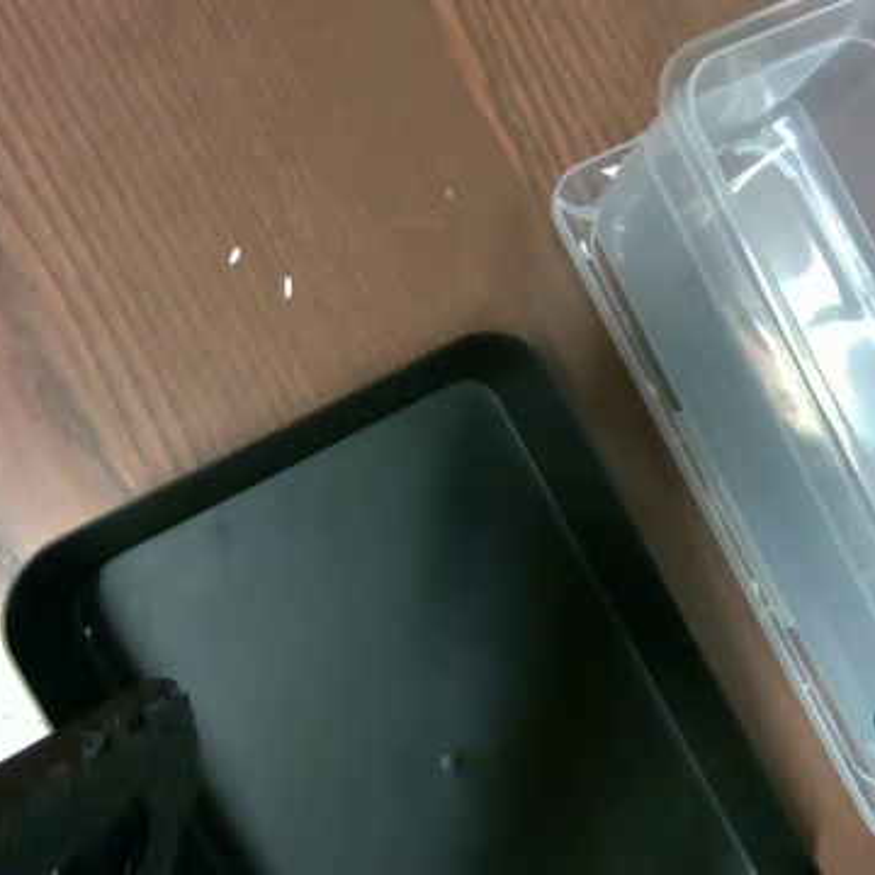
### how much further forward from fingertips to the black tray at 380,635
A: 6.2 in B: 27.0 in C: 12.9 in
A

### gripper has to go right for the black tray at 380,635?
A: Yes B: No
B

